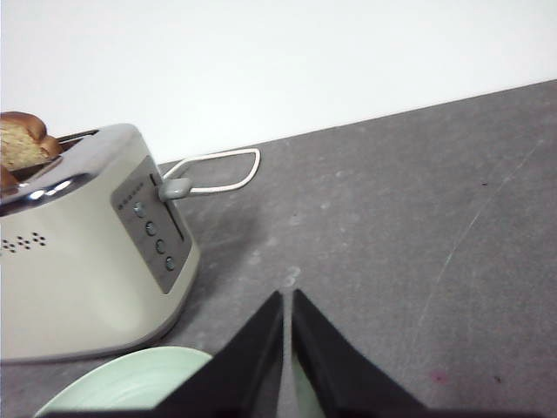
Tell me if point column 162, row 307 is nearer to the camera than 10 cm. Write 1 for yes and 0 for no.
0

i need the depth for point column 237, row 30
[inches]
26.3 in

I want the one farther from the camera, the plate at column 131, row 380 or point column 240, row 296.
Point column 240, row 296

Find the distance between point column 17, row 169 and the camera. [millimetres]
356 mm

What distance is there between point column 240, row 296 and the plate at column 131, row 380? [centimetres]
12.3 cm

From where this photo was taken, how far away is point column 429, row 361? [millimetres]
290 mm

